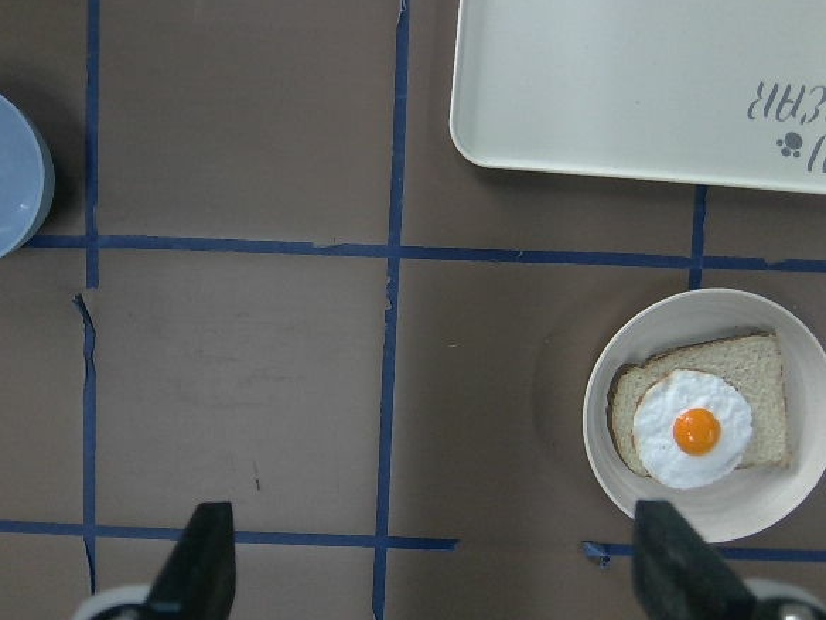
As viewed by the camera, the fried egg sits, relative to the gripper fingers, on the right.
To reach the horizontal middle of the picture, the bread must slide left.
